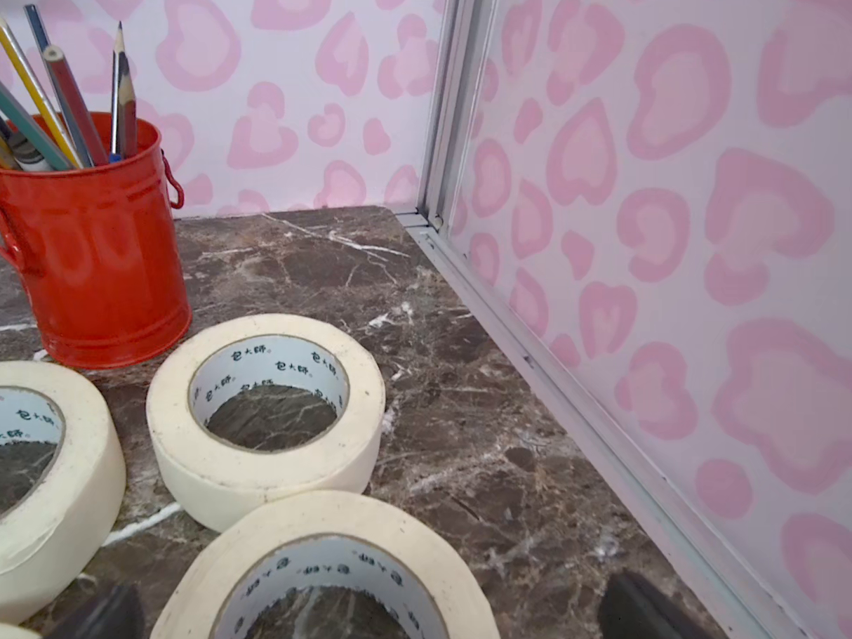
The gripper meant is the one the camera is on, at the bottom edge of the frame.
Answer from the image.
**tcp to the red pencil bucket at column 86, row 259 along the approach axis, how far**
Around 0.178 metres

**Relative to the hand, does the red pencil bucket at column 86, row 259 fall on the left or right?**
Left

